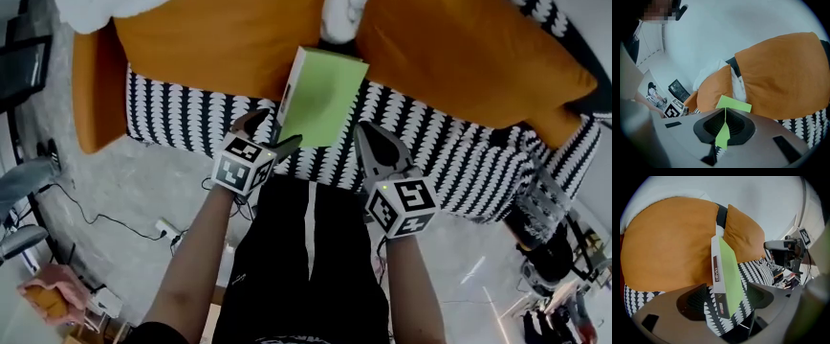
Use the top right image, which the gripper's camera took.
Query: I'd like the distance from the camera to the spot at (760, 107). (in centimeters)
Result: Approximately 17.6 cm.
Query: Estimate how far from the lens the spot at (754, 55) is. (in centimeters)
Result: Approximately 18.0 cm.
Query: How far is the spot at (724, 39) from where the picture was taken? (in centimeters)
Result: 32.0 cm, roughly.
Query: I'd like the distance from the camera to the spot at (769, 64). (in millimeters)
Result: 137 mm from the camera.
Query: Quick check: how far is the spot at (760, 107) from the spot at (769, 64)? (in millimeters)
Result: Around 175 mm.
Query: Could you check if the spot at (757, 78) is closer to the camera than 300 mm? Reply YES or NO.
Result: YES
